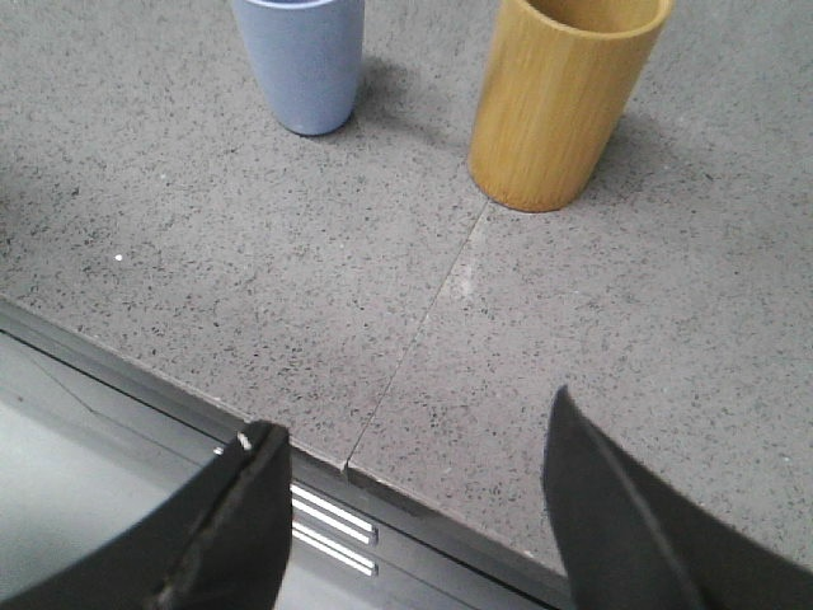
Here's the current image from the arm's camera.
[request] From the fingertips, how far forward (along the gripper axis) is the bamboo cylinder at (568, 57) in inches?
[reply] 8.6
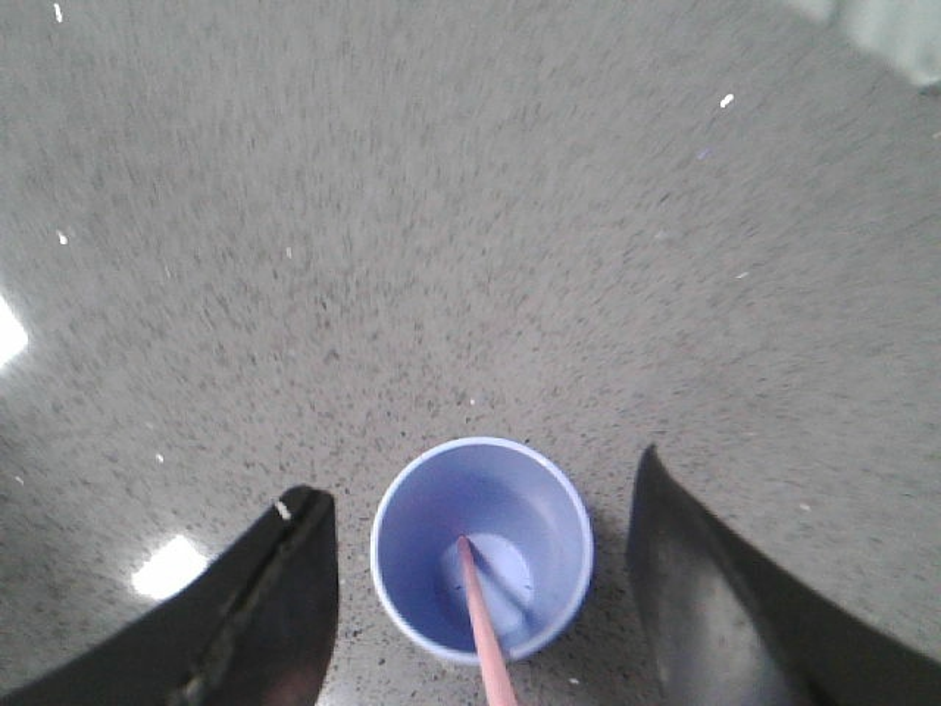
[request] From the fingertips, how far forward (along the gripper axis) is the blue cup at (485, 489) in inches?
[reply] 6.5
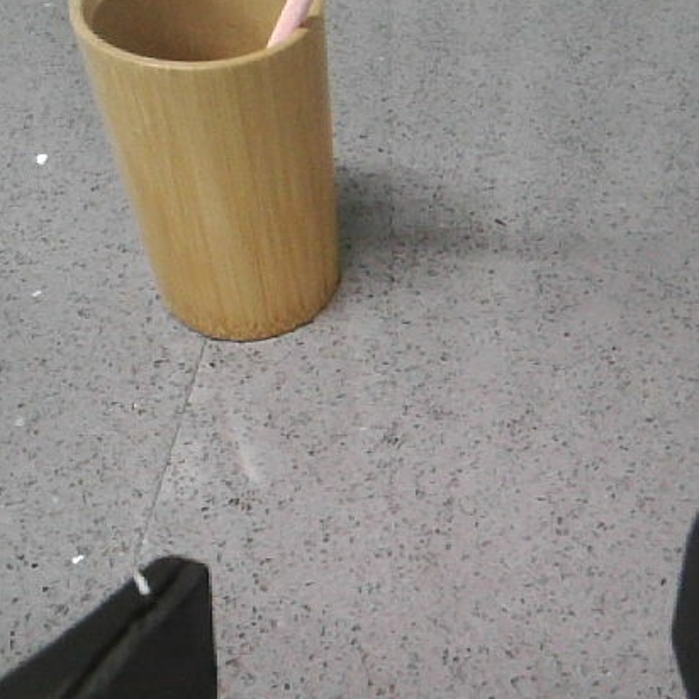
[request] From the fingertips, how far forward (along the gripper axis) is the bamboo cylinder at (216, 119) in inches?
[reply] 7.2
